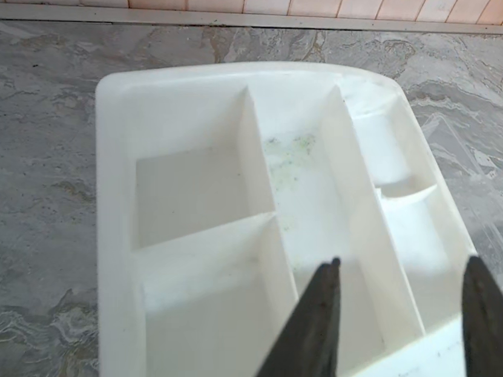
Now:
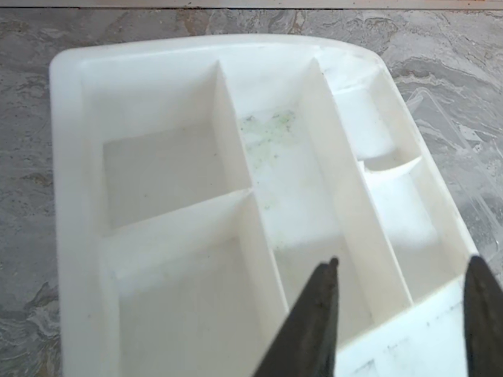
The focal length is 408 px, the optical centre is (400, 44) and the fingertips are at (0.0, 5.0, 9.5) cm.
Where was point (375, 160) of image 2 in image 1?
[391, 187]
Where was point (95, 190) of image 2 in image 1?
[131, 208]
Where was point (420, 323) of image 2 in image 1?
[431, 353]
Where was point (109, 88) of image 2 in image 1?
[147, 109]
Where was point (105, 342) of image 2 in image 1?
[135, 355]
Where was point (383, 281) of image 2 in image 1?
[396, 308]
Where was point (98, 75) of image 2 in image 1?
[138, 98]
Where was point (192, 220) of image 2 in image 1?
[218, 241]
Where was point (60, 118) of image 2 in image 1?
[103, 137]
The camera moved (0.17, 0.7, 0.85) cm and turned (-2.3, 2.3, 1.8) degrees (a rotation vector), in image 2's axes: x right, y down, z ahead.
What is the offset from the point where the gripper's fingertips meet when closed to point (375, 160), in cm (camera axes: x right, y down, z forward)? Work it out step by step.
Same point in image 1: (391, 187)
Lens distortion: small, but non-square pixels can throw off triangulation
Estimated depth ≈ 24.1 cm
Right of the camera ≈ -1.5 cm
Down from the camera ≈ 6.4 cm
Offset = (right, down, depth) - fingertips = (-1.5, 6.4, 24.1) - (0.0, 5.0, 9.5) = (-1.5, 1.4, 14.6) cm
Would closing now pinch that exact spot? no
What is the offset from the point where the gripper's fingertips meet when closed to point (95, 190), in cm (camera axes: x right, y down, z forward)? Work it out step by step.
Same point in image 1: (131, 208)
Lens distortion: small
Without the rotation = (131, 208) rotated by (2.3, -2.3, -1.8) degrees = (117, 202)
Shift in x = 117 - 95 = 22 px
Pixels from centre = 117 - 400 = -283 px
Depth = (focal length · move right - pixels from centre · move ahead) / shift = (408 · 0.17 - (-283) · 0.85) / 22 = (69.36 - (-240.55)) / 22 = 309.91 / 22 = 14.1 cm
Right of the camera ≈ -10.6 cm
Down from the camera ≈ 4.7 cm
Offset = (right, down, depth) - fingertips = (-10.6, 4.7, 14.1) - (0.0, 5.0, 9.5) = (-10.6, -0.3, 4.6) cm
Would closing now pinch that exact spot? no
